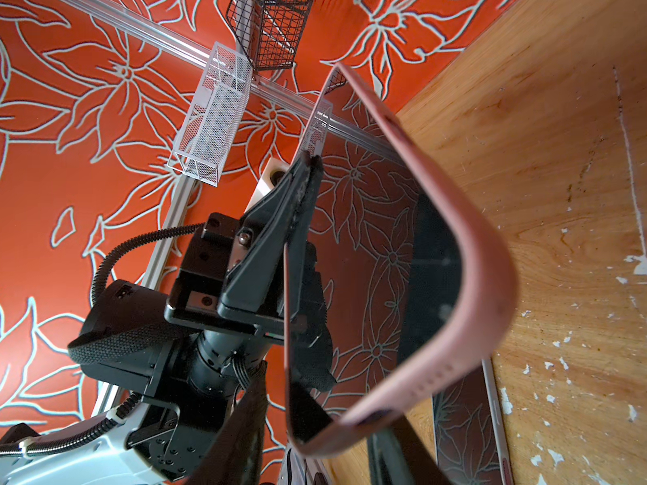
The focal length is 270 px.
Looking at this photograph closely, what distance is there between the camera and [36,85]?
1.903 feet

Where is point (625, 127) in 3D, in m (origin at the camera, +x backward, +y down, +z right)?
(-0.222, -0.086, 0.241)

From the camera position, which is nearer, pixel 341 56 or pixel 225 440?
pixel 225 440

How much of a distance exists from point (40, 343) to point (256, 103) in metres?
0.712

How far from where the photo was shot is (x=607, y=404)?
18.7 centimetres

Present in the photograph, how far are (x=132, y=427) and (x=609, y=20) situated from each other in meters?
0.545

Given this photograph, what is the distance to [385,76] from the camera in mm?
610

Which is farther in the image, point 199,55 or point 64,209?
point 199,55

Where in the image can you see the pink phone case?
[483,273]

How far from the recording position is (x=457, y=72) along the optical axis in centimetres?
46.9

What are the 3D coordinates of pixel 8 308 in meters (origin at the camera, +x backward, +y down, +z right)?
(-0.540, 0.125, -0.642)

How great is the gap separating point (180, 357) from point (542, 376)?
0.951 feet

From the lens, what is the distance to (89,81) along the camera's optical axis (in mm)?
614

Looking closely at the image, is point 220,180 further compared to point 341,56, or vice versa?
point 220,180

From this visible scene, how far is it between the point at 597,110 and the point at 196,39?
78.6cm

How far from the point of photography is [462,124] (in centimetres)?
41.3

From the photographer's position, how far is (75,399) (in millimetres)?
565

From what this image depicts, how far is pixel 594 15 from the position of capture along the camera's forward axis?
27.2cm
